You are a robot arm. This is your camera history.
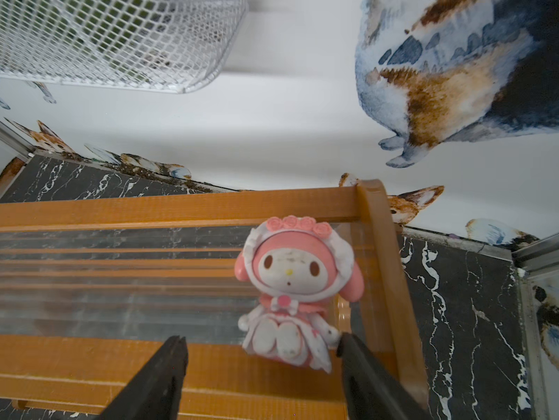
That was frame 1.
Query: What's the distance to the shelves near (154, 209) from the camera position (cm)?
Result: 15.6 centimetres
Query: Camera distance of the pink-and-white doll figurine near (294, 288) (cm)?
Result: 9.8 centimetres
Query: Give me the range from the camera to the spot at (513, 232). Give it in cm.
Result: 40.0 centimetres
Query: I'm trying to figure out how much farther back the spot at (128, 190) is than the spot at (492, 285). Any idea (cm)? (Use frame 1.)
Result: 13.1 centimetres
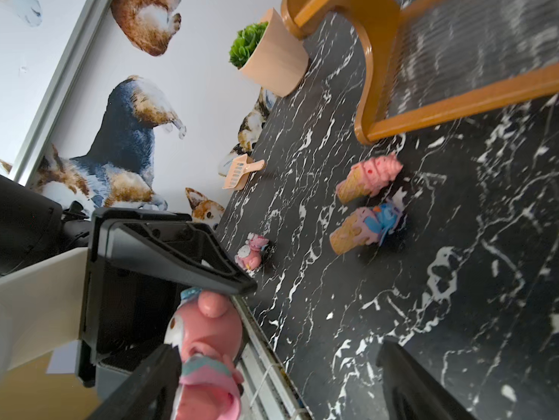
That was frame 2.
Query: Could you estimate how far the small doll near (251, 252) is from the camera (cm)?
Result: 42.7 centimetres
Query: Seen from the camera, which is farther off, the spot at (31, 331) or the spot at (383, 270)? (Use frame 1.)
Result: the spot at (31, 331)
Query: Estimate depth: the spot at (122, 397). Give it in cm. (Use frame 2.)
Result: 6.7 centimetres
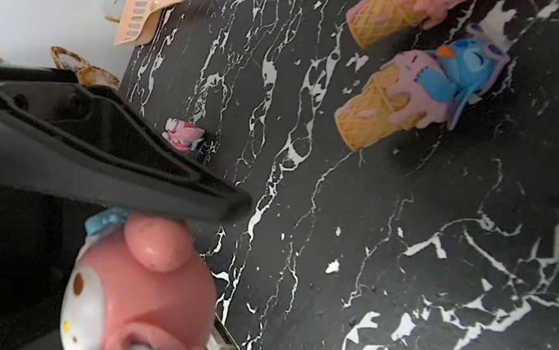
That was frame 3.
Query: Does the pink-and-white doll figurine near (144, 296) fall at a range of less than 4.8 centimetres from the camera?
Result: no
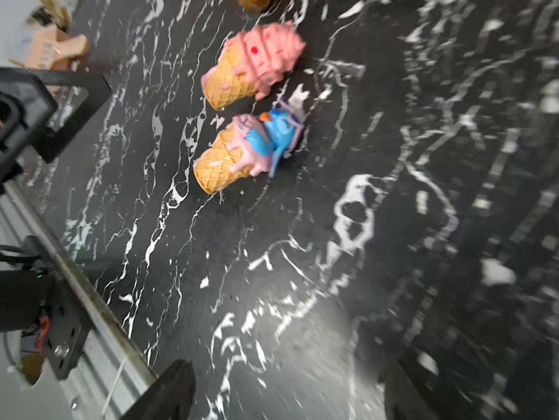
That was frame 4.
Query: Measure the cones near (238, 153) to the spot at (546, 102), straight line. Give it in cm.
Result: 15.1 centimetres
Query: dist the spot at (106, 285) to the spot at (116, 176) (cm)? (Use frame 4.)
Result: 10.5 centimetres
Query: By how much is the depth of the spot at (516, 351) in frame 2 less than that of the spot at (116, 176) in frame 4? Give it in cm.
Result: 12.4 centimetres
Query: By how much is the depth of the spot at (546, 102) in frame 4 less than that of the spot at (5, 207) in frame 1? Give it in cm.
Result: 5.1 centimetres
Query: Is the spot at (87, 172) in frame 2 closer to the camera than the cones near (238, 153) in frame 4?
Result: no
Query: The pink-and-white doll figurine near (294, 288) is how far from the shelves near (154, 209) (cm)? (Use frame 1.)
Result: 11.3 centimetres
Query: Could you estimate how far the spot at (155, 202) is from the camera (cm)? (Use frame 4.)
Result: 24.7 centimetres
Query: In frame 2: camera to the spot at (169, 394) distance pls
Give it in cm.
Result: 8.7 centimetres
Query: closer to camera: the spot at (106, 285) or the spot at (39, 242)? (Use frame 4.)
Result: the spot at (106, 285)
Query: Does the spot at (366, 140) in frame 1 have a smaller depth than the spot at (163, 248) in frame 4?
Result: no
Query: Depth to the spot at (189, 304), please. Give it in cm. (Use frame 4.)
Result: 20.7 centimetres
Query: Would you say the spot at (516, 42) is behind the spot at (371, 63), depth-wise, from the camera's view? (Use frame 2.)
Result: no
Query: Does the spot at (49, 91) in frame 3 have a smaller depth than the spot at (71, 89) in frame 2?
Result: yes
